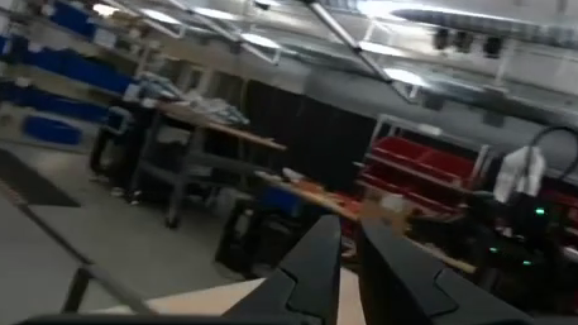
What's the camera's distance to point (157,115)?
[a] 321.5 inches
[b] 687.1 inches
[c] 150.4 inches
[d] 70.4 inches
c
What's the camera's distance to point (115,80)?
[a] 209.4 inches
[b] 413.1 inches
a
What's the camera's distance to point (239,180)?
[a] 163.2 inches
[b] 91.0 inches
a
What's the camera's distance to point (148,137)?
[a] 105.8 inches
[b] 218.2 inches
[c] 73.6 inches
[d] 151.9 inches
d
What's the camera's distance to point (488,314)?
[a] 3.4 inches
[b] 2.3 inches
b
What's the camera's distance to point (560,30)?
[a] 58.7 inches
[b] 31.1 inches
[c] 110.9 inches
c
